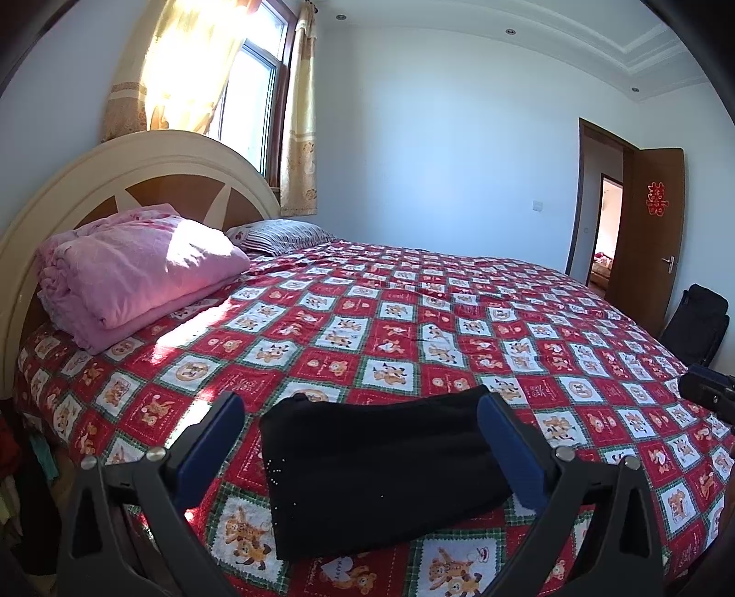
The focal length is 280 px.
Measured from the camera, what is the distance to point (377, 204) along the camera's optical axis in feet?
7.595

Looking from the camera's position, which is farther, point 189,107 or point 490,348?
point 189,107

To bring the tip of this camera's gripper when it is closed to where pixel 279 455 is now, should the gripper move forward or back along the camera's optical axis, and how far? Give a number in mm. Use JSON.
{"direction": "forward", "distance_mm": 96}

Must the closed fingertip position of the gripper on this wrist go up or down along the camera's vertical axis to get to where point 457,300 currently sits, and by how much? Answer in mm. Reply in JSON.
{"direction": "up", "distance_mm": 74}

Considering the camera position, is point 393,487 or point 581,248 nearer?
point 393,487

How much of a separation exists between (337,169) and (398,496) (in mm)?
2496

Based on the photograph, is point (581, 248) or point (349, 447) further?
point (581, 248)

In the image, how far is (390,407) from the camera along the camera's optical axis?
0.281m

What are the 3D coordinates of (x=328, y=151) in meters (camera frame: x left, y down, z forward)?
(0.264, -1.437, 2.197)

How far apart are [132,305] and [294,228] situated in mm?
1052

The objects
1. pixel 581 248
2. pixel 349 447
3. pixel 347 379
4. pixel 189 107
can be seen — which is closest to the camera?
pixel 349 447

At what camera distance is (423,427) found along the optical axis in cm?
27.5

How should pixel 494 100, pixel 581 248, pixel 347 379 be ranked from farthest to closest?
pixel 581 248 > pixel 494 100 > pixel 347 379

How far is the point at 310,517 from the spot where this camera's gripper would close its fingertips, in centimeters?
14.8

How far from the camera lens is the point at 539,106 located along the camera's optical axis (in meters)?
1.618

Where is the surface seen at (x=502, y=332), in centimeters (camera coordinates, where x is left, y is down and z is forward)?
(-34.5, 4.5, 61.3)

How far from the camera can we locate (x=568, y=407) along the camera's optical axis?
0.345m

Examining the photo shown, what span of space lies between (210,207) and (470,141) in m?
2.089

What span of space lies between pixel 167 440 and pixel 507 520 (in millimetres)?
388

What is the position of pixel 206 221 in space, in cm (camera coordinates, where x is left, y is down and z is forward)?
(69.0, -42.1, 110.0)

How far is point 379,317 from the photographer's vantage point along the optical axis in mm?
629

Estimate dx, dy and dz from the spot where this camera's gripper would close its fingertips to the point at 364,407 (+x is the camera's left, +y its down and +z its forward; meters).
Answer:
(-0.006, 0.060, 0.143)

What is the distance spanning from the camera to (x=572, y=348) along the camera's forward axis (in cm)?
52.5

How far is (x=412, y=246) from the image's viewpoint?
2393 millimetres

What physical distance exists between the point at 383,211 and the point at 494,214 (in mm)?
981

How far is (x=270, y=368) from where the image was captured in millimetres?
407

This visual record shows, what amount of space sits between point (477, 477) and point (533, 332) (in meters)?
0.494
